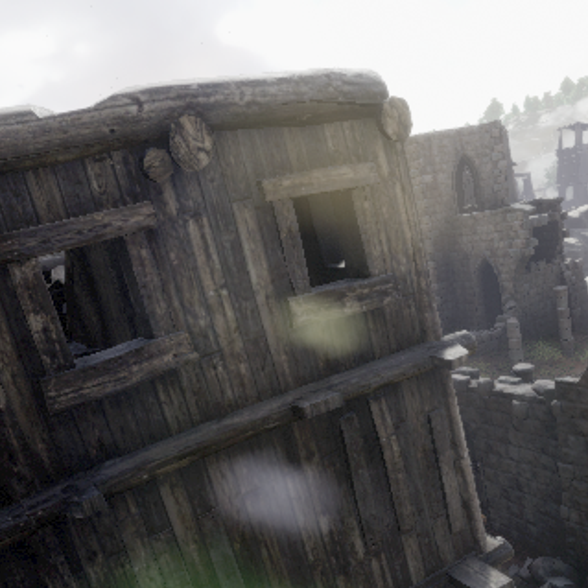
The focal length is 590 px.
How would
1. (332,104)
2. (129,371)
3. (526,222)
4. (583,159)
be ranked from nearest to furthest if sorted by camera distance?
(129,371)
(332,104)
(526,222)
(583,159)

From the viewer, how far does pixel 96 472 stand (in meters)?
4.84

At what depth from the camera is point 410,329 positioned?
663cm

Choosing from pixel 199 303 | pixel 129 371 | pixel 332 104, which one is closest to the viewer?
pixel 129 371

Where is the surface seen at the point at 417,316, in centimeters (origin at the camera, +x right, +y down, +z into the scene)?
(139, 28, 668)

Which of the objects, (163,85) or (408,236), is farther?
(408,236)

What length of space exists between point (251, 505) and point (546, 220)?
28.0 m

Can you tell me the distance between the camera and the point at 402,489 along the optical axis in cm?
642

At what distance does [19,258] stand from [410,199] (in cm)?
393

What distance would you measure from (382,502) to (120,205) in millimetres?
4089

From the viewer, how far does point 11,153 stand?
4.77 m

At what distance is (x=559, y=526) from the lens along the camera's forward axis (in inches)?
512

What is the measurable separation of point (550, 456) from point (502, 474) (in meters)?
1.84

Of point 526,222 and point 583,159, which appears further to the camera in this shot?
point 583,159

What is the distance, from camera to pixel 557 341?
99.4ft

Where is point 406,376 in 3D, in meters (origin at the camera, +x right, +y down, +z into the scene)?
(1.24, 0.94, 6.44)

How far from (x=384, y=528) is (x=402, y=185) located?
12.4 feet

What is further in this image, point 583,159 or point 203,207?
point 583,159

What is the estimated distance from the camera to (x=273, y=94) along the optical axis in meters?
5.83

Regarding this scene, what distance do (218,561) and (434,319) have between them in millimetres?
3516

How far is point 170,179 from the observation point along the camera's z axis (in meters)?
5.39

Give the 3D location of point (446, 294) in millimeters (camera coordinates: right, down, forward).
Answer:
(8792, 189, 34245)

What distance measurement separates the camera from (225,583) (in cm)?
530
